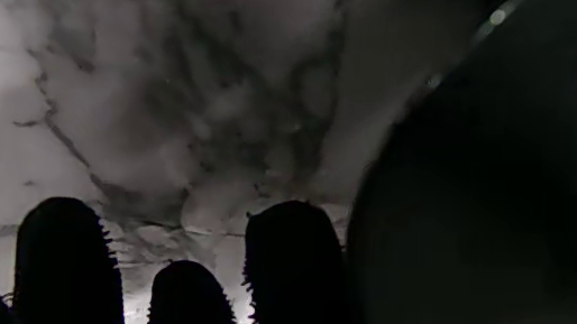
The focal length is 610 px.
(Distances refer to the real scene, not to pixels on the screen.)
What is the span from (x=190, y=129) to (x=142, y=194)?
1.9cm

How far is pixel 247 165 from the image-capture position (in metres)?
0.136

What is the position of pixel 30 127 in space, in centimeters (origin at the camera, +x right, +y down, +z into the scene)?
(-4.9, -0.6, 11.4)

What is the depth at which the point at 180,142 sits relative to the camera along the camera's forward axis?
0.127 metres

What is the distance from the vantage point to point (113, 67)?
0.113 metres

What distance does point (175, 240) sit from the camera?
0.141 m

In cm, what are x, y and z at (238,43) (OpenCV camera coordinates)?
(-1.0, -2.2, 11.8)

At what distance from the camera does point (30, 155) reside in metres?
0.117

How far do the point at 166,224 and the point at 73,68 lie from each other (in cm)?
4.3

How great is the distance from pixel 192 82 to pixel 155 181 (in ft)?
0.078

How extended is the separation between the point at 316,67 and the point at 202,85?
0.023m

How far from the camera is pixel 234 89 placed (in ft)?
0.405

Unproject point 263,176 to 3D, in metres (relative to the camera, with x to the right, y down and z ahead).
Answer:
(-0.006, 0.004, 0.139)

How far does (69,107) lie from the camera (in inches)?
4.49

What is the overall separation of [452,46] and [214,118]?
5.2 cm

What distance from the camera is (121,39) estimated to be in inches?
4.34

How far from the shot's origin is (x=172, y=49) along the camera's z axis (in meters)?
0.115
